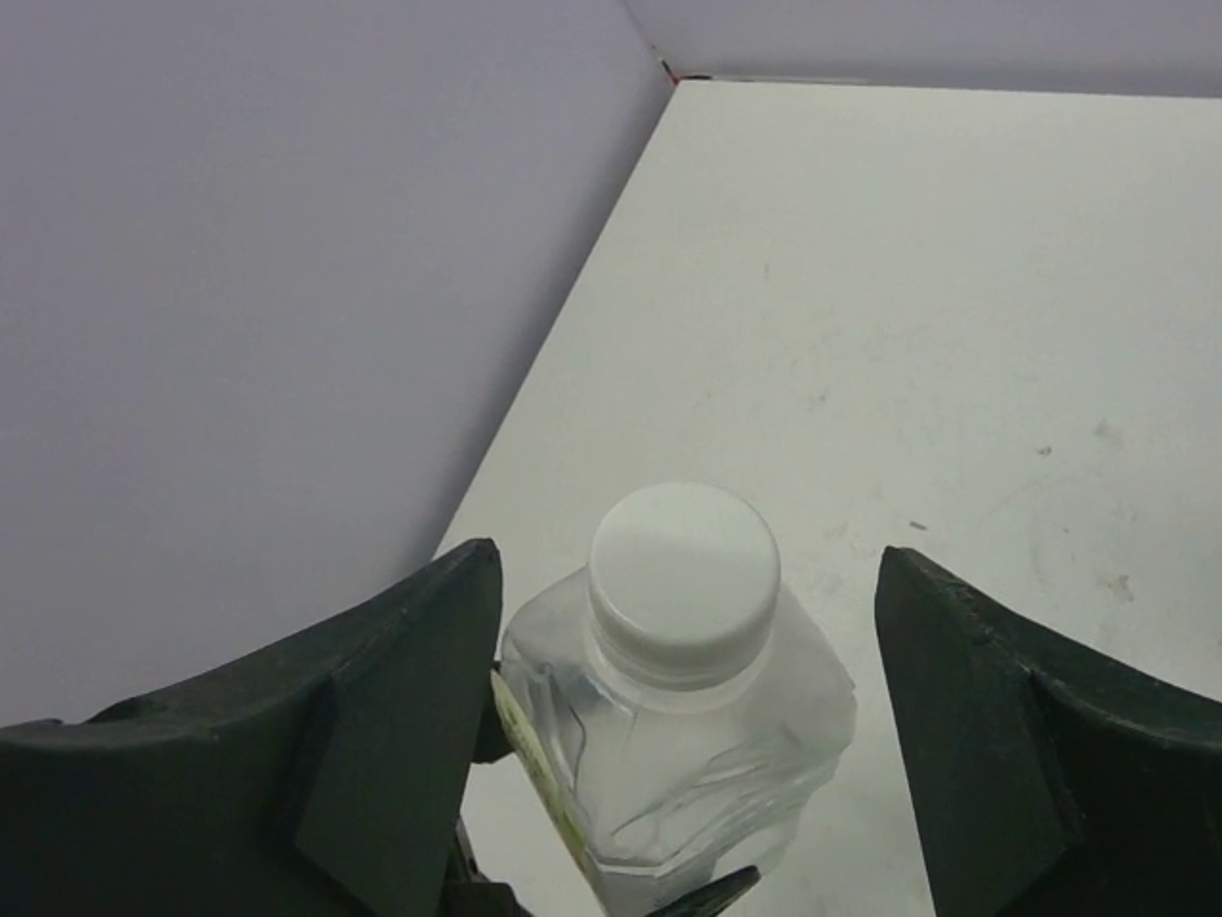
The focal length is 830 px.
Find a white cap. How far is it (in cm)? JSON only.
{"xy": [682, 549], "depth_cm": 16.8}
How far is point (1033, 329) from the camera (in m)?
0.56
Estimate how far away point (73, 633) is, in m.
0.53
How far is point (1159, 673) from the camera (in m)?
0.46
